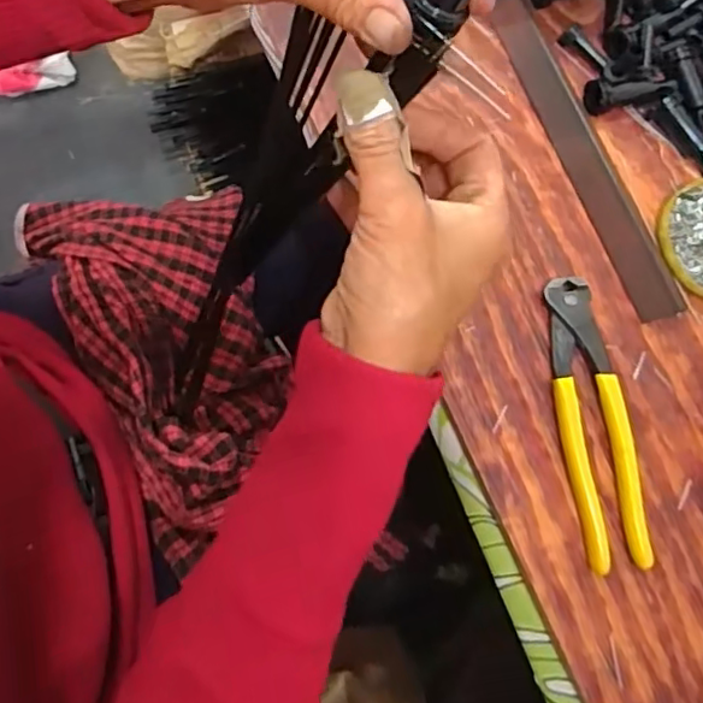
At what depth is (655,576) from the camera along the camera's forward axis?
0.45 metres

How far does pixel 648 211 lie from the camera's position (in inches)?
18.65

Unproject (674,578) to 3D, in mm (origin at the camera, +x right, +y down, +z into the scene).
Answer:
(186, 122, 447)

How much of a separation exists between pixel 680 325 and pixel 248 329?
1.073 feet

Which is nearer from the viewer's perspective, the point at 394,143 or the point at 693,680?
the point at 394,143

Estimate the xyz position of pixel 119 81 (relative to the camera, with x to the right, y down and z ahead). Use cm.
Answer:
(-43.7, -51.2, 119.2)

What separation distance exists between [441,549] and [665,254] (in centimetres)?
79.1

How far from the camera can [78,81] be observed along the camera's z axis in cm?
117.2

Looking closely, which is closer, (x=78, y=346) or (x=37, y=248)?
(x=78, y=346)

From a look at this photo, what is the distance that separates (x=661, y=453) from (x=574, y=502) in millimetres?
63

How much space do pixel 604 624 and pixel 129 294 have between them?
391 mm

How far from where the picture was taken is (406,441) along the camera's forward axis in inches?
11.09

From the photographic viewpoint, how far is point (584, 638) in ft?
1.43

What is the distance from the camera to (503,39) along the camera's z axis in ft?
1.55

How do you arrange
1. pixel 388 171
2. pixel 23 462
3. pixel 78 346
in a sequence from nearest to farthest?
pixel 388 171, pixel 23 462, pixel 78 346

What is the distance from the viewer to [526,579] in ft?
1.44

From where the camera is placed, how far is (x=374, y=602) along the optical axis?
4.013 feet

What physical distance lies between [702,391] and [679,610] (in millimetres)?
126

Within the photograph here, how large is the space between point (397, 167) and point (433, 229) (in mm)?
28

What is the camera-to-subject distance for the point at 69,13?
0.860 feet

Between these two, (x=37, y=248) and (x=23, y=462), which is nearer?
(x=23, y=462)

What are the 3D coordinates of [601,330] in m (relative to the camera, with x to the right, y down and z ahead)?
(0.159, -0.020, 0.452)

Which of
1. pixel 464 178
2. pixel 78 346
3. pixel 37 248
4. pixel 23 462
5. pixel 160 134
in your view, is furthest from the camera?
pixel 160 134
